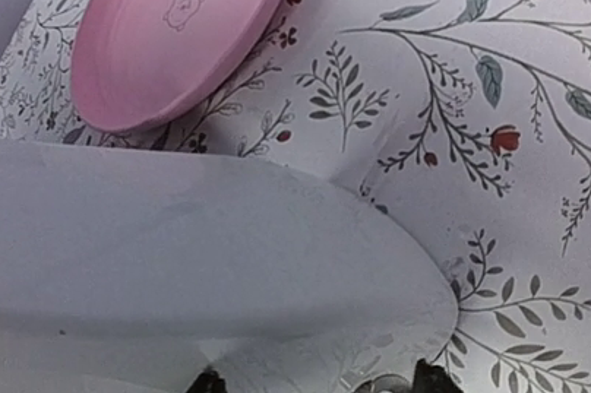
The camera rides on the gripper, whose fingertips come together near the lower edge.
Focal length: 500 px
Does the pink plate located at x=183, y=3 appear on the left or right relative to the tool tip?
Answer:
left
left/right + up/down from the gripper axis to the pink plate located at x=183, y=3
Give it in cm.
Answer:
8.7 cm left, then 3.2 cm up
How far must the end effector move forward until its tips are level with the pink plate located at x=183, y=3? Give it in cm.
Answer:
26.3 cm
